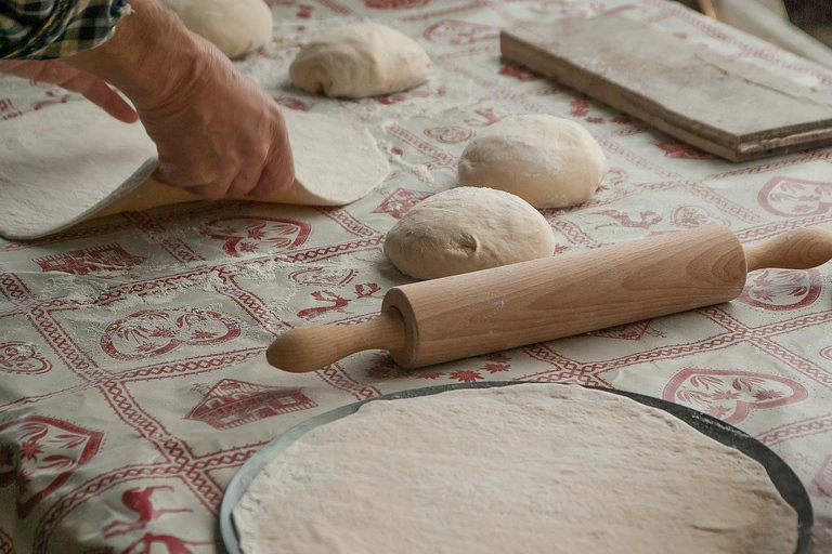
**How far away from the viewer does the ball of dough at pixel (x=467, y=233) sit? A rough figure will do.**
about 104 centimetres

**how far apart the rolling pin handle at pixel (x=335, y=342) and the ball of dough at pixel (x=467, y=233)
A rough figure will do.**
about 17 centimetres

**Give me the range from the camera to the rolling pin handle at pixel (x=335, y=342). A rough figure will do.**
about 91 centimetres

